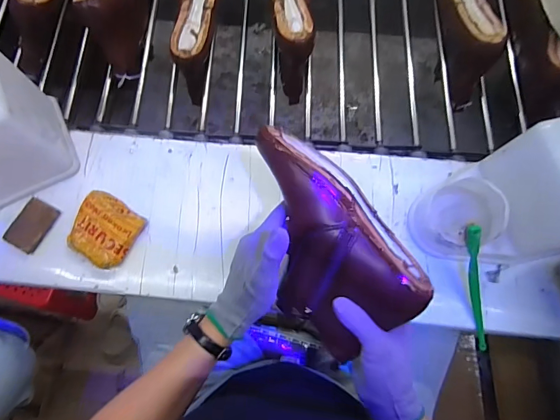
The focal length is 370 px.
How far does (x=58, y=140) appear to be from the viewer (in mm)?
522

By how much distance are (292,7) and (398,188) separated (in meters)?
0.34

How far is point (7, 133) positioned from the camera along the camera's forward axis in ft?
1.36

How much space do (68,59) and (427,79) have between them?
70.9cm

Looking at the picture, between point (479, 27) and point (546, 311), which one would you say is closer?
point (546, 311)

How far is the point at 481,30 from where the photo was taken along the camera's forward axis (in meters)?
0.58

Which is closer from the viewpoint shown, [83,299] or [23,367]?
[23,367]

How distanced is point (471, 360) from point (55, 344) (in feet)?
4.01

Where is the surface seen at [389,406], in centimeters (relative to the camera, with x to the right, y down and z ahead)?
(10.2, 18.3, 37.0)

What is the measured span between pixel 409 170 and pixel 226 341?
357 millimetres

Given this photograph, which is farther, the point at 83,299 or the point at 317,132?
the point at 83,299

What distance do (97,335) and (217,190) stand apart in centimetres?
97.8

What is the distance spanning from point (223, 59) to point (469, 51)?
0.49 m

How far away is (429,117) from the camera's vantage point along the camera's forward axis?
30.51 inches

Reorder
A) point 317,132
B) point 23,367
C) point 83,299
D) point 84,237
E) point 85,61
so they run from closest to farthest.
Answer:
point 84,237
point 23,367
point 85,61
point 317,132
point 83,299

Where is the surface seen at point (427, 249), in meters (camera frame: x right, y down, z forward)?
(0.198, 0.053, 0.523)

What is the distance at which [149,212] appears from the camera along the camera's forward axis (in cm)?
53.1

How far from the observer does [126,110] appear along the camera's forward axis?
2.016 feet

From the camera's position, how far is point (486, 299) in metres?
0.52

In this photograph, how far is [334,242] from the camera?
37.5 cm

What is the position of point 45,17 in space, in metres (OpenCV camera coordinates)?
(-0.395, -0.323, 0.585)

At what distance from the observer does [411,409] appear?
37.6 cm

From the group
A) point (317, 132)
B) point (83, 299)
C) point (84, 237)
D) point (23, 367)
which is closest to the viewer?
point (84, 237)
